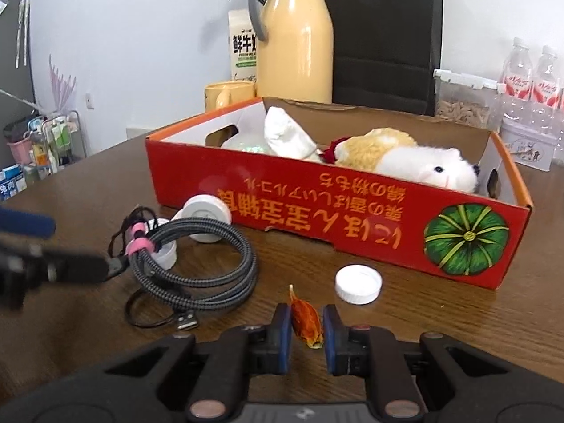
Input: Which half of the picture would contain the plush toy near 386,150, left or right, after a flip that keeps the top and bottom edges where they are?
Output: Left
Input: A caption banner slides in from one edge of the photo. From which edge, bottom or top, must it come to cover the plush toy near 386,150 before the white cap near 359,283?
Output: Top
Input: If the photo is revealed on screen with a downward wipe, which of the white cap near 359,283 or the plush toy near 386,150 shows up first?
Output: The plush toy
